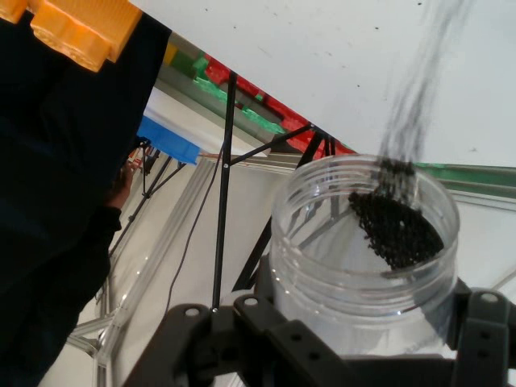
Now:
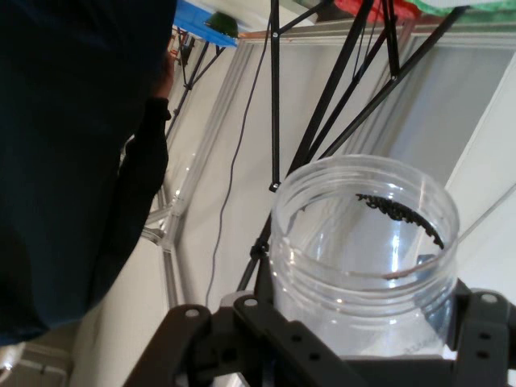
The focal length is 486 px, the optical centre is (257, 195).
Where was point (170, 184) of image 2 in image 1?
[116, 290]
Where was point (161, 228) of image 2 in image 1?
[99, 339]
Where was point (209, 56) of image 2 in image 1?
[170, 169]
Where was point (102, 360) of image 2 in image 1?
out of view
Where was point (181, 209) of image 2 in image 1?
[123, 319]
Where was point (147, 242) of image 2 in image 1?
[82, 354]
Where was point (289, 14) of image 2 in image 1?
[246, 146]
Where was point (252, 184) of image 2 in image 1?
[198, 300]
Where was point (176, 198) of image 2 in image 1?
[120, 307]
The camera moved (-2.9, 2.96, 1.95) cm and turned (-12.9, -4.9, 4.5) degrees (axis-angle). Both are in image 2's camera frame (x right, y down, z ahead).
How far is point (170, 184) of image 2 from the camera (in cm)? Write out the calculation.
Match in image 1: (116, 290)
Lens distortion: small
Corrected for the turn = (116, 290) rotated by (12.9, 4.9, -4.5) degrees = (166, 187)
Shift in x = 166 - 170 = -4 px, too small to triangulate
Depth ≈ 374.7 cm
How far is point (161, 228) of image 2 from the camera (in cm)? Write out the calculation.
Match in image 1: (99, 339)
Lens distortion: small
Corrected for the turn = (99, 339) rotated by (12.9, 4.9, -4.5) degrees = (156, 233)
Shift in x = 156 - 161 = -5 px, too small to triangulate
Depth ≈ 313.7 cm
